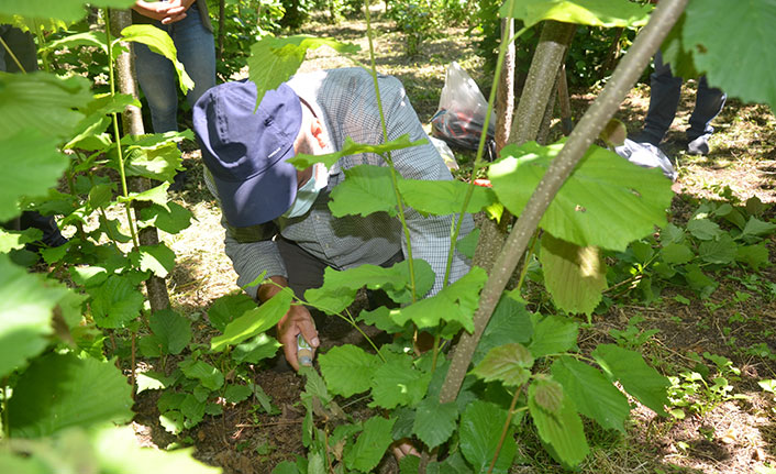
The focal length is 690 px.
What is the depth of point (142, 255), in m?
1.108
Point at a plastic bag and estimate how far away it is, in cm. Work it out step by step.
Pixel: (461, 111)
Edges: (456, 63), (464, 147)
Span in the image = sqrt((464 - 456)**2 + (147 - 63)**2) = 84 px
True span ~ 28.8 cm
Depth = focal length * true span / span in the image = 690 * 28.8 / 84 = 236.6 cm
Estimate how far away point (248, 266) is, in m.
1.408
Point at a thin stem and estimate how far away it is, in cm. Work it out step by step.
Pixel: (479, 150)
Edges: (444, 284), (512, 2)
Span in the image = sqrt((512 - 444)**2 + (284 - 2)**2) = 290 px
True span ~ 28.1 cm
Depth = focal length * true span / span in the image = 690 * 28.1 / 290 = 66.9 cm
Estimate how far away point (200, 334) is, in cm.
151.7
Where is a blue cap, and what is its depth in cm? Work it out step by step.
Pixel: (250, 149)
Edges: (240, 81), (259, 223)
Span in the image = sqrt((259 - 240)**2 + (223 - 81)**2) = 143 px
True span ~ 23.6 cm
Depth = focal length * true span / span in the image = 690 * 23.6 / 143 = 113.9 cm
